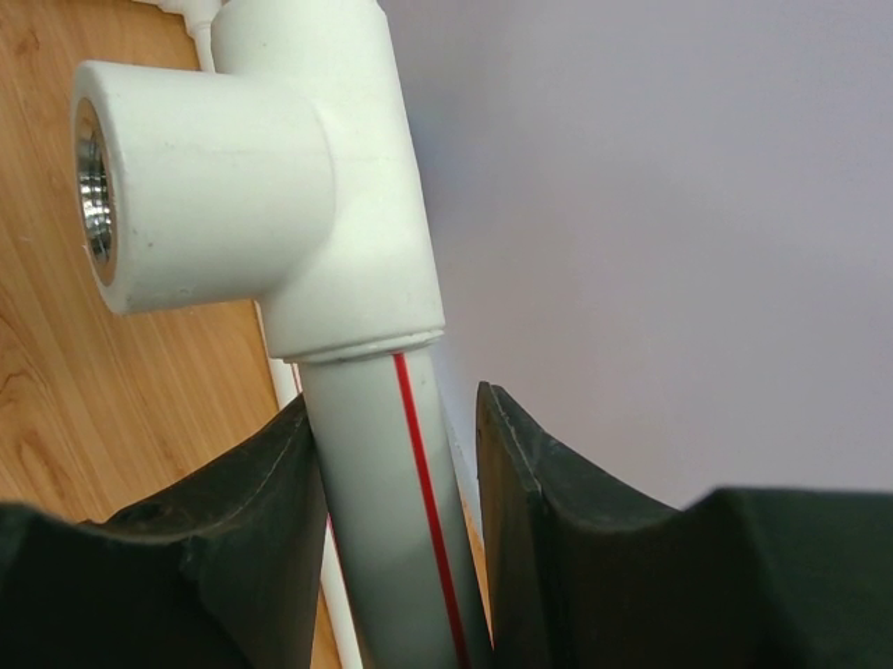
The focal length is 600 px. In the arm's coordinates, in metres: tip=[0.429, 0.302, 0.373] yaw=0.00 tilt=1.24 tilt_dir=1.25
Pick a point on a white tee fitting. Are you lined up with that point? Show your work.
White tee fitting: pixel (251, 194)
Where the gripper would land, going straight down: (50, 448)
Offset right in the image: about -0.057 m, after correcting for the viewing angle (in raw pixels, the point is right of the landing spot)
Offset up in the image: about 0.023 m
Image right, in the arm's axes = (cos(yaw), sin(yaw)) = (cos(0.00), sin(0.00)) = (1.000, 0.000)
Image up, in the arm's axes = (-sin(yaw), cos(yaw)) = (0.000, 1.000)
Move = offset right * image right + offset up * image up = -0.057 * (1.000, 0.000) + 0.023 * (0.000, 1.000) = (-0.057, 0.023) m
Target = tip + move = (0.429, 0.302) + (-0.057, 0.023) = (0.372, 0.325) m
Length of the move = sqrt((-0.057)^2 + 0.023^2) = 0.061 m
Lined up (within 0.02 m)? 0.061 >= 0.02, so no
